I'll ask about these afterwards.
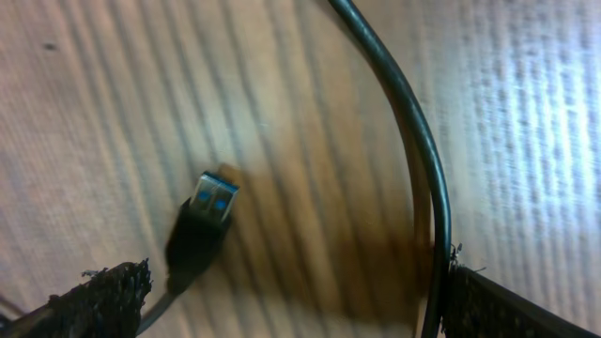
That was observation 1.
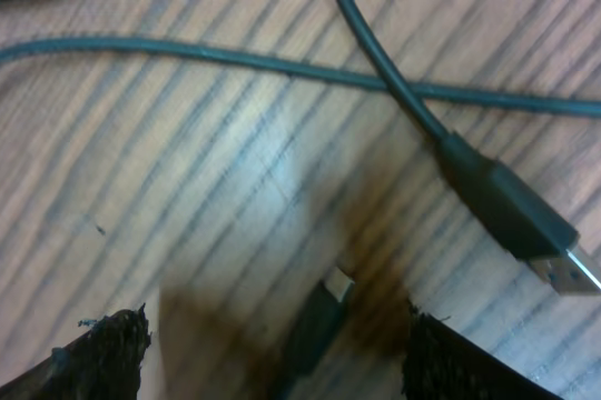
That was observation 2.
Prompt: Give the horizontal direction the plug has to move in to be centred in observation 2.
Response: Left

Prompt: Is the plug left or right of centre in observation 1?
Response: Left

